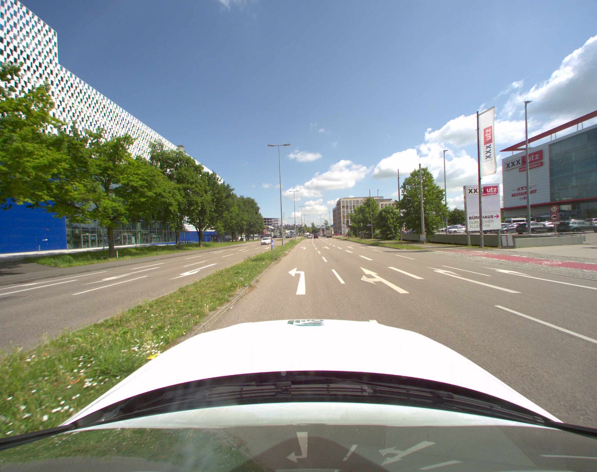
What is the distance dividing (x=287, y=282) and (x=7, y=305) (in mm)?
7819

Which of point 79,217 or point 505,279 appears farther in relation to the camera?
point 79,217

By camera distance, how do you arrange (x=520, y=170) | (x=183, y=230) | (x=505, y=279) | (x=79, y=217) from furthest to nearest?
(x=520, y=170) > (x=183, y=230) > (x=79, y=217) > (x=505, y=279)

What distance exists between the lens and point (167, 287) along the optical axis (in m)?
6.98

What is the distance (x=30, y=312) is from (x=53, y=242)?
39.3 meters

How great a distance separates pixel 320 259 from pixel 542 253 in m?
13.8

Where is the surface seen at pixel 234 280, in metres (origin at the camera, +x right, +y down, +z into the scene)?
(-2.13, 1.42, 7.02)

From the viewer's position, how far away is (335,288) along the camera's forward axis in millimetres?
6553

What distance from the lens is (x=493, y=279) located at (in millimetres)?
7611

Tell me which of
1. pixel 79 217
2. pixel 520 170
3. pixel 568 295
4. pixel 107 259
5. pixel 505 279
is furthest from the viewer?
pixel 520 170

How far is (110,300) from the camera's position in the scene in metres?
5.82

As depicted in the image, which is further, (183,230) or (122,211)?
(183,230)

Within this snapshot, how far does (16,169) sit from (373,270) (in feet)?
58.8

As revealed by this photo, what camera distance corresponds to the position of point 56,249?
31998 mm

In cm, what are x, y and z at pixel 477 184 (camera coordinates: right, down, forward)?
(1607, -458, 2055)

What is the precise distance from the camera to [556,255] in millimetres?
12851

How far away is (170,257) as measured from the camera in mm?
23784

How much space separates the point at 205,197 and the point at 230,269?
30008 millimetres

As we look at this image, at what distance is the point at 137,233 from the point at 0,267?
50418mm

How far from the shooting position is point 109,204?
19374mm

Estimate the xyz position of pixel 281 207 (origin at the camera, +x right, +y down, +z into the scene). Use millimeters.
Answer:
(-2450, -3170, 26258)

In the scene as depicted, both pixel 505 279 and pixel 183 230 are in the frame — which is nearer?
pixel 505 279

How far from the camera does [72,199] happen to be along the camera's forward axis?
18343 millimetres
